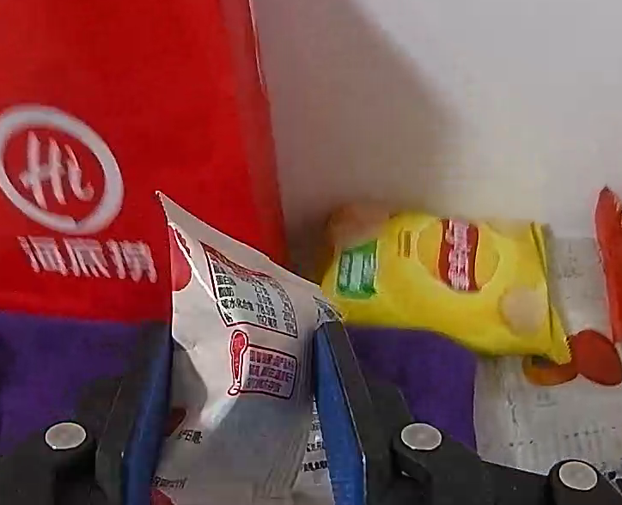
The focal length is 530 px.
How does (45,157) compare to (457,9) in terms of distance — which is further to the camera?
(457,9)

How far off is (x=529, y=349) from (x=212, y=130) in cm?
24.8

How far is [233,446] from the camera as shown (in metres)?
0.10

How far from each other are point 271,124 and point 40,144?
158mm

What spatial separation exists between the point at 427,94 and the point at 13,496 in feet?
1.12

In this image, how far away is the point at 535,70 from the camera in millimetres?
332

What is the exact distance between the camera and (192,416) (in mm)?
97

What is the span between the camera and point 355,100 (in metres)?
0.35

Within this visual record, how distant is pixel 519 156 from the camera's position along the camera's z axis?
38.1 cm

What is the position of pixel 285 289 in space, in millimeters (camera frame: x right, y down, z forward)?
(-6, 8, 123)

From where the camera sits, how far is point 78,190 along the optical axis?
27.2 centimetres

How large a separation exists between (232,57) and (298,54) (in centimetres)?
12.0

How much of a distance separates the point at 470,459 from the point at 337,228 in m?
0.31

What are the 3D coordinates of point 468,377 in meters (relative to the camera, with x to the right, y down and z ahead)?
(0.093, 0.073, 0.295)

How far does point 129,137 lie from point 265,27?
125 millimetres

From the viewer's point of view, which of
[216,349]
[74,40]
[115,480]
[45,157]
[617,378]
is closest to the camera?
[115,480]

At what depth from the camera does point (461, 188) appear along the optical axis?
40.0 centimetres

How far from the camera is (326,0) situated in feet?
0.99

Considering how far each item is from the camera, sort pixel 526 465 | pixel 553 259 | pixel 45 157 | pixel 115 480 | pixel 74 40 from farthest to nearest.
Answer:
pixel 553 259 > pixel 526 465 > pixel 45 157 > pixel 74 40 > pixel 115 480

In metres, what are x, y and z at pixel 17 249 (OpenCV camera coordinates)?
(-0.190, 0.001, 0.308)

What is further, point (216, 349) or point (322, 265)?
point (322, 265)

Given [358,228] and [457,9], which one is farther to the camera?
[358,228]

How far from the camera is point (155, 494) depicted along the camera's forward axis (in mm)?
93
